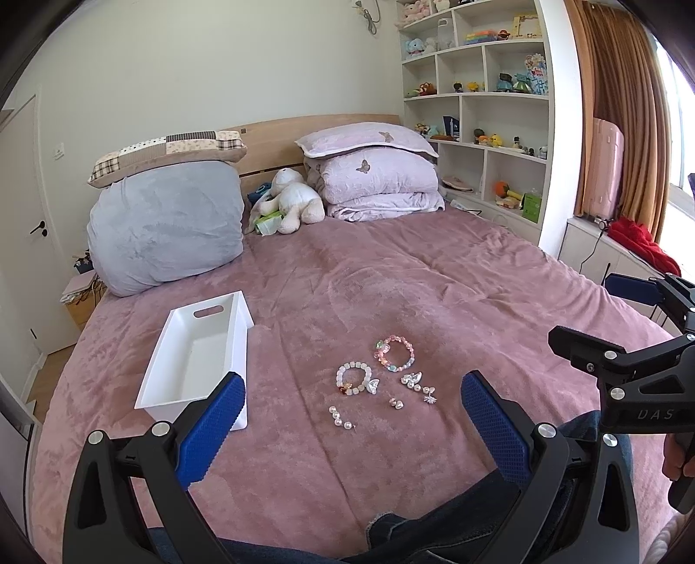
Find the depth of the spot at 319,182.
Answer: 121.5 centimeters
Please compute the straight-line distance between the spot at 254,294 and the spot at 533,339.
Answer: 70.5 centimeters
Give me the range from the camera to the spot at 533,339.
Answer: 48.0 centimeters
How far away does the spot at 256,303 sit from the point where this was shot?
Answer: 66.3 centimeters
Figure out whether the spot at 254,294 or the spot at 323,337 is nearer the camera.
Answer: the spot at 323,337
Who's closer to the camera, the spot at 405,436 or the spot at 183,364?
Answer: the spot at 405,436
